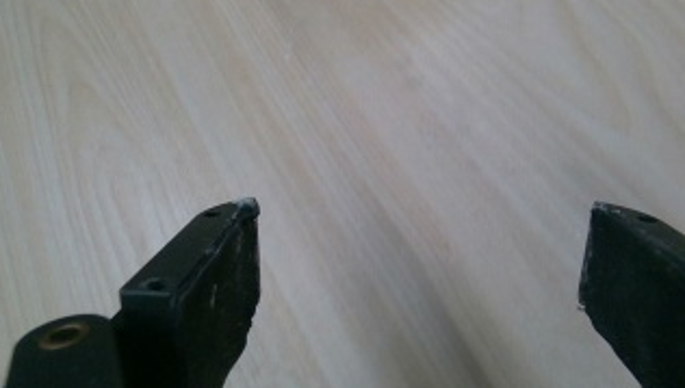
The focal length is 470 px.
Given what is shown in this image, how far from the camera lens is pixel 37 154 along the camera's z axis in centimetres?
20.1

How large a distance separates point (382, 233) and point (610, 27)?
11.6 centimetres

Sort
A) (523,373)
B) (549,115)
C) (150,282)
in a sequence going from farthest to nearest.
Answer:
(549,115), (523,373), (150,282)

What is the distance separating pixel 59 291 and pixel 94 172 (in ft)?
0.153

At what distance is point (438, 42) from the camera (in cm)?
18.2

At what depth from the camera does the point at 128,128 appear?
0.645ft

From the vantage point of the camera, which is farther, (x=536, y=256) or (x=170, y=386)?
(x=536, y=256)

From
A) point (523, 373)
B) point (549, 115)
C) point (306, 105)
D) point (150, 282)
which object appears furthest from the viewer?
point (306, 105)

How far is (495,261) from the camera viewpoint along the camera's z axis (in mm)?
150

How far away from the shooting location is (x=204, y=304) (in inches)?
2.91

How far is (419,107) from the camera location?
174 mm

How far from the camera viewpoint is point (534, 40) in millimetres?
174

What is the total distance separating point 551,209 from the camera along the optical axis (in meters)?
0.152

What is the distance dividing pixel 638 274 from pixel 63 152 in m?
0.206

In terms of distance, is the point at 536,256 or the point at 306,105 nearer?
the point at 536,256

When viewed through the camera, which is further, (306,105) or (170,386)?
(306,105)

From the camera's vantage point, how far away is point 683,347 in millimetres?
67

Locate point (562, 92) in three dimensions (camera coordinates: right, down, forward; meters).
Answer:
(0.080, -0.037, 0.165)

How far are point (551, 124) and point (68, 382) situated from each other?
15.6 centimetres

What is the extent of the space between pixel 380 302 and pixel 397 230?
25 mm

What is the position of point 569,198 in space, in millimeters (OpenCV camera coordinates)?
(75, 1, 152)

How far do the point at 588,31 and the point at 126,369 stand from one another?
7.17 inches

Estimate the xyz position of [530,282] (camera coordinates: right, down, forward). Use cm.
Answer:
(5.9, 2.8, 14.5)
